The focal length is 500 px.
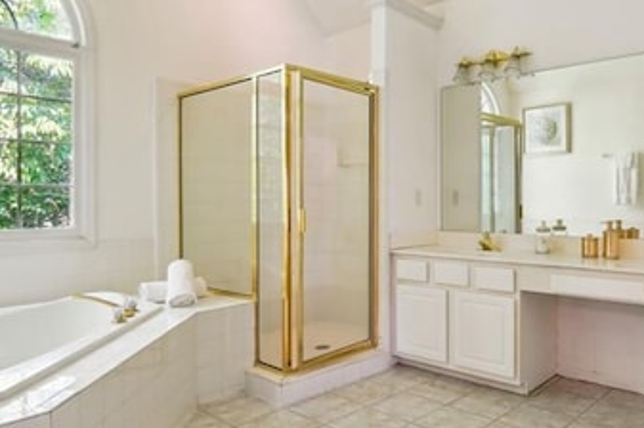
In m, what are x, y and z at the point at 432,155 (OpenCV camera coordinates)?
(0.88, -0.45, 3.80)

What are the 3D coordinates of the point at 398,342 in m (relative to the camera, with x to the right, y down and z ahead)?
(0.56, 0.90, 3.45)

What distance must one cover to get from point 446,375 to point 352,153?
167 centimetres

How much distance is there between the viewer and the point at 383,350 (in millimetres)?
3456

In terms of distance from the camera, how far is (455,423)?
2.57 m

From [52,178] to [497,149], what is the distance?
112 inches

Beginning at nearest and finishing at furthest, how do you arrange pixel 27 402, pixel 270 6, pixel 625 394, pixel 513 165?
pixel 27 402 < pixel 625 394 < pixel 513 165 < pixel 270 6

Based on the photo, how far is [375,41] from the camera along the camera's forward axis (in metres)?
3.55

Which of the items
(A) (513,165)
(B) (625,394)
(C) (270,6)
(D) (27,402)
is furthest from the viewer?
(C) (270,6)

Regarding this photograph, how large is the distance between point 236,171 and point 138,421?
175 centimetres

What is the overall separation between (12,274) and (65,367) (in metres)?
1.29

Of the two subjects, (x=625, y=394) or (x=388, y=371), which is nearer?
(x=625, y=394)

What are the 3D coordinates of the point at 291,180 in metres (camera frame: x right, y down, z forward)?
(-0.16, -0.20, 3.13)

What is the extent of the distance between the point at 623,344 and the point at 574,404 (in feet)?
1.72

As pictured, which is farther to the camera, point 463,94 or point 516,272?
point 463,94

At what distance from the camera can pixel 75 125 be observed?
338 centimetres

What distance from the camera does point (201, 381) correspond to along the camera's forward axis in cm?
300

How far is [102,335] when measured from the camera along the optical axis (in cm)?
240

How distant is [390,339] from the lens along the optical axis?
3498 mm

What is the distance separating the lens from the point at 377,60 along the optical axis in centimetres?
353

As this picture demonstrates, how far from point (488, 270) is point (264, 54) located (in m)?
2.57

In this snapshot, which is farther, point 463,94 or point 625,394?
point 463,94

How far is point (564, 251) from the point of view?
3053 millimetres
